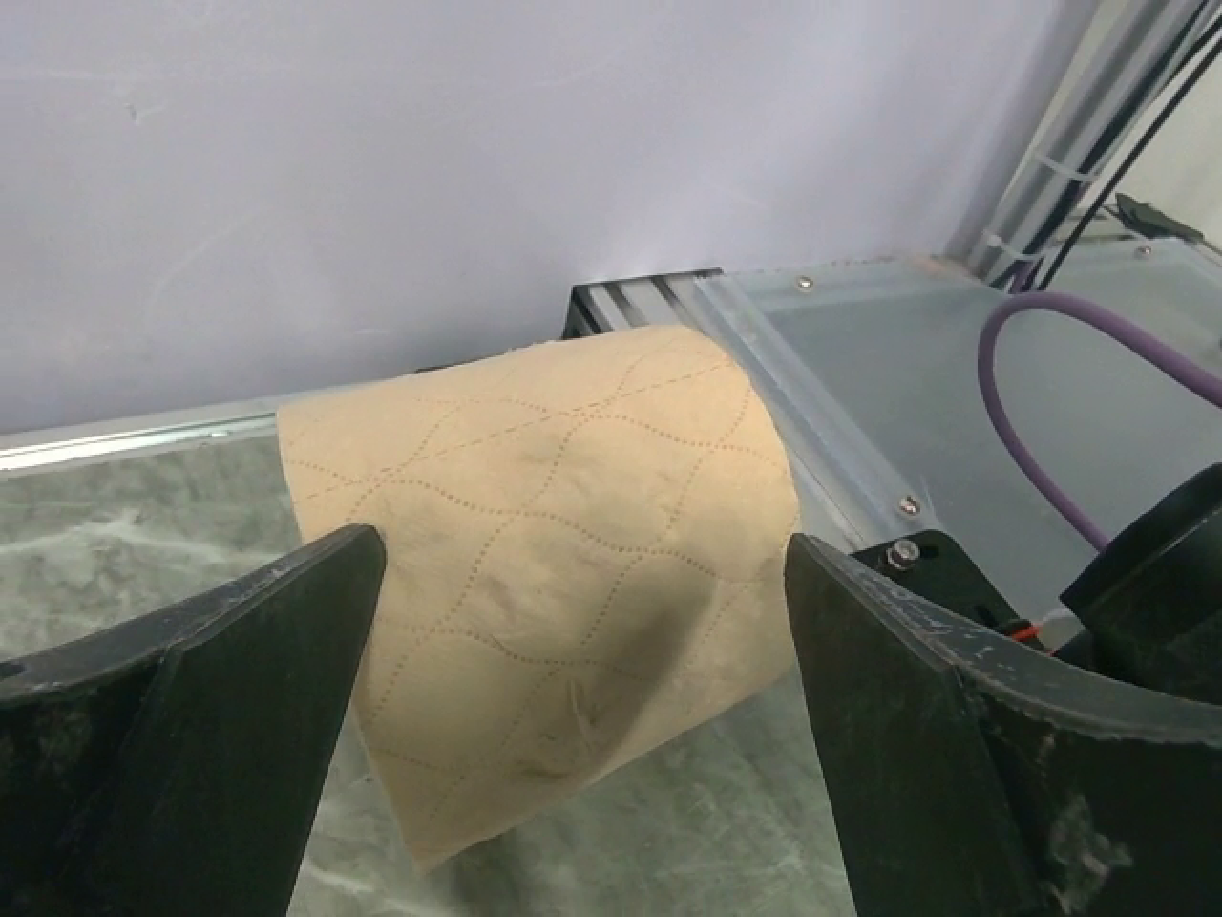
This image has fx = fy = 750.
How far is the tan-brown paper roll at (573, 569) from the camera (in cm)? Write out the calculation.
True size ≈ 9.7 cm
Edge pixels: (374, 631), (795, 501)
Size in pixels = √((795 - 374)² + (631 - 501)²) = 441 px
Distance from the camera = focal length · true size / size in pixels = 750 · 9.7 / 441 = 16.5 cm
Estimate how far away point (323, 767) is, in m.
0.125
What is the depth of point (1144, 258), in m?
0.576
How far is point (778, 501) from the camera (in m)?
0.173
